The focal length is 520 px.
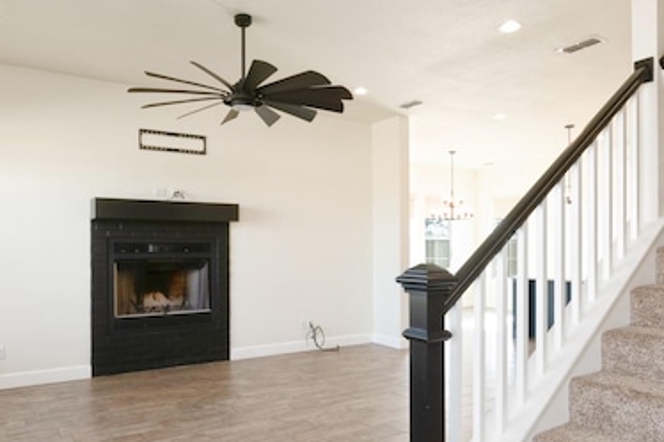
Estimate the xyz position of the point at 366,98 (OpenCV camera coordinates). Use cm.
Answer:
(37, -132, 588)

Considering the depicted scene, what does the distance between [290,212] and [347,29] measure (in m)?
2.52

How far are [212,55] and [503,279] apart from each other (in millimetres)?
3543

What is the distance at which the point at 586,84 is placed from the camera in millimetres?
5575

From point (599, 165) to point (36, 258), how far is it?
4.54 meters

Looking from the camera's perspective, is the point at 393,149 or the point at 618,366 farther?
the point at 393,149

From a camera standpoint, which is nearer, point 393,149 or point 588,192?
point 588,192

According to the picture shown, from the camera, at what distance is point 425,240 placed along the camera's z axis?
10700 mm

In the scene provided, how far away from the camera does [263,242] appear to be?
19.6 ft

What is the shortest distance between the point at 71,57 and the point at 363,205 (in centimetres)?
366

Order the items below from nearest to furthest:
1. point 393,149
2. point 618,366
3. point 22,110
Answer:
1. point 618,366
2. point 22,110
3. point 393,149

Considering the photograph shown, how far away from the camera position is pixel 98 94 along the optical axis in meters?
5.08

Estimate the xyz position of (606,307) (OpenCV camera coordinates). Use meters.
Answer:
(1.13, 0.37, 2.20)

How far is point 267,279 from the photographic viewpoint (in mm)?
5974

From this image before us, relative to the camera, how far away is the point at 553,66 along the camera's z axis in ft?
16.6

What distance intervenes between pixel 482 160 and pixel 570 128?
8.35ft

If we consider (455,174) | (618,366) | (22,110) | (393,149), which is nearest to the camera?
(618,366)

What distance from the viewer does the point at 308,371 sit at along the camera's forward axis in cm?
509

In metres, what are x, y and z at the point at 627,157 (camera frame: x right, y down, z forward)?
(1.36, -0.29, 2.52)

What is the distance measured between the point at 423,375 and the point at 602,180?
1.45 meters

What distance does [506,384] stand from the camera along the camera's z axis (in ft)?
6.18

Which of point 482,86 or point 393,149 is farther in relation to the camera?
point 393,149

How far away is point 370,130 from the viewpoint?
6933 millimetres
